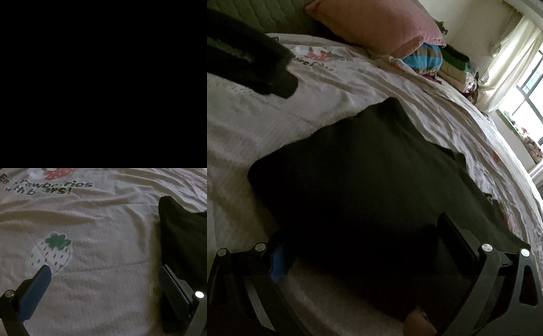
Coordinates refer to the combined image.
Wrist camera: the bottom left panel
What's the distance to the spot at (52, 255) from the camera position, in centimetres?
16.3 centimetres from the camera.
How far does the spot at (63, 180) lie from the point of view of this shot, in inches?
I'd say 9.7 inches.
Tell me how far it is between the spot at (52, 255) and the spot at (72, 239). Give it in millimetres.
Estimated: 34 millimetres.
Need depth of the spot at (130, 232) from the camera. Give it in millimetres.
The camera is 194 millimetres from the spot at (130, 232).
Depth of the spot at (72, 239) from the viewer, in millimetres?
Depth: 177 millimetres.
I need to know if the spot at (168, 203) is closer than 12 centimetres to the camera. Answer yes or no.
no
